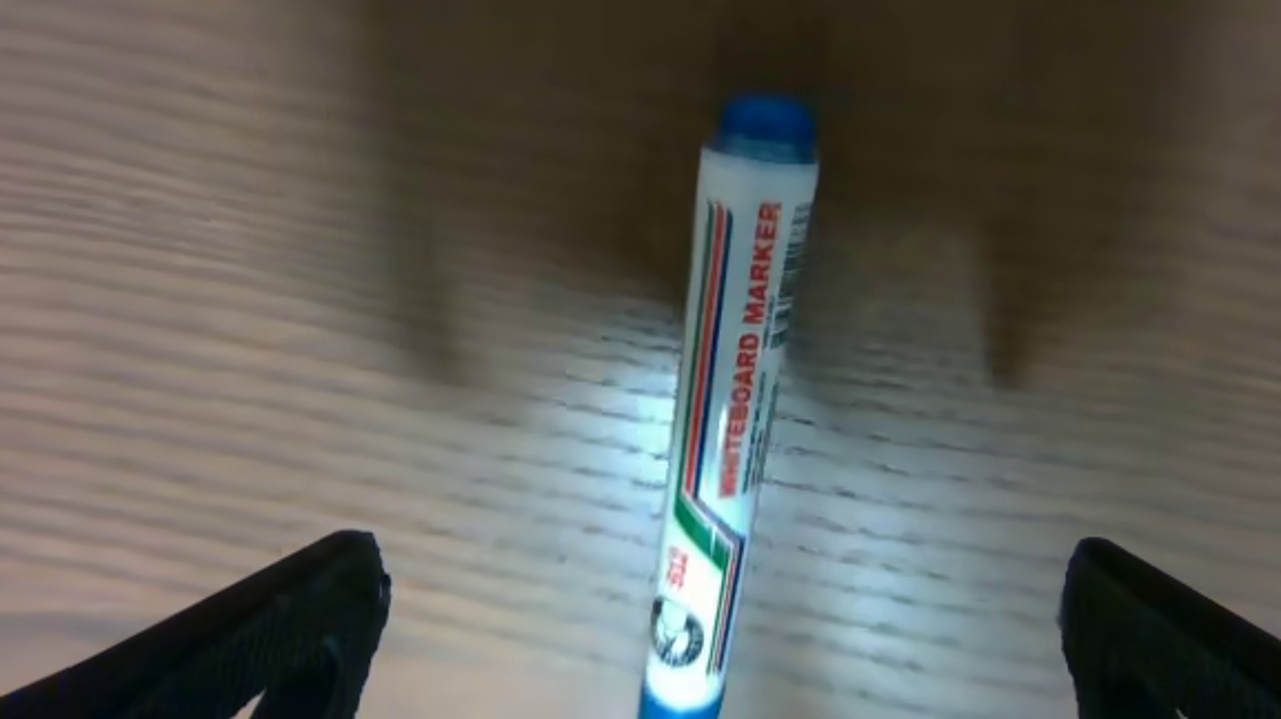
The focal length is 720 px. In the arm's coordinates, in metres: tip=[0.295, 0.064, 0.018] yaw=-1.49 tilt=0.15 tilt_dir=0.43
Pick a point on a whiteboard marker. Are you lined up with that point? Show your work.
Whiteboard marker: at (727, 431)
Going straight down, the gripper lands at: (715, 503)
Error right in the image ≈ 0.002 m
Error up in the image ≈ 0.013 m
Image right, in the arm's axes = (cos(yaw), sin(yaw)) = (cos(-1.49), sin(-1.49)) = (0.081, -0.997)
Image up, in the arm's axes = (-sin(yaw), cos(yaw)) = (0.997, 0.081)
Move = error right × image right + error up × image up = 0.002 × (0.081, -0.997) + 0.013 × (0.997, 0.081) = (0.013, -0.001) m
New position = tip + move = (0.295, 0.064) + (0.013, -0.001) = (0.308, 0.063) m
Length of the move = √(0.013² + (-0.001)²) = 0.013 m
Lined up (within 0.02 m)? 0.013 < 0.02, so yes
